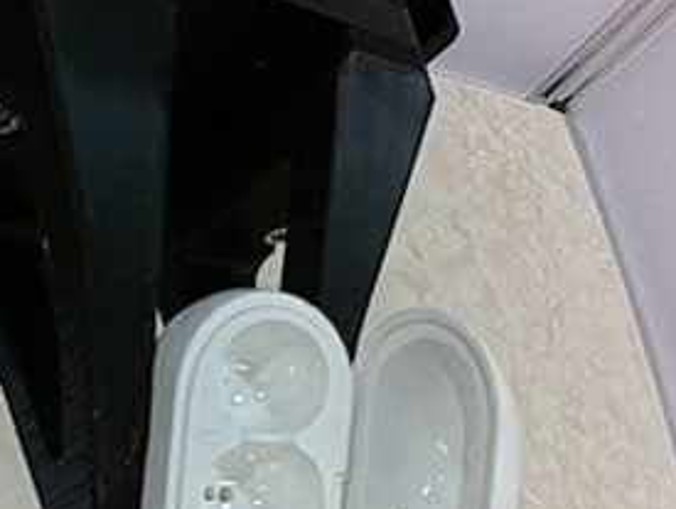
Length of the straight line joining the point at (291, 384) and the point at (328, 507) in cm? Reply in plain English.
The point at (291, 384) and the point at (328, 507) are 1.6 cm apart.
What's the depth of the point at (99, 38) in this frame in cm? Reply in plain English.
Relative to the camera, the point at (99, 38) sits at a depth of 9.9 cm.
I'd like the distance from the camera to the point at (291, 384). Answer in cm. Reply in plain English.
The range from the camera to the point at (291, 384) is 9.9 cm.
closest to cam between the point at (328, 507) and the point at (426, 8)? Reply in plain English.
Between the point at (328, 507) and the point at (426, 8), the one closer to the camera is the point at (328, 507).
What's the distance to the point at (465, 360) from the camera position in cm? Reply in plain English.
The point at (465, 360) sits 9.3 cm from the camera.
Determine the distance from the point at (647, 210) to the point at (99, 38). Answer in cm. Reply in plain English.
The 3D distance between the point at (647, 210) and the point at (99, 38) comes to 75.8 cm.
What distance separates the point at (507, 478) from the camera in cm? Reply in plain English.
Along the camera's viewing axis, the point at (507, 478) is 8.9 cm out.
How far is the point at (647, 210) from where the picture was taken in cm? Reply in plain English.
The camera sees the point at (647, 210) at a depth of 78.1 cm.
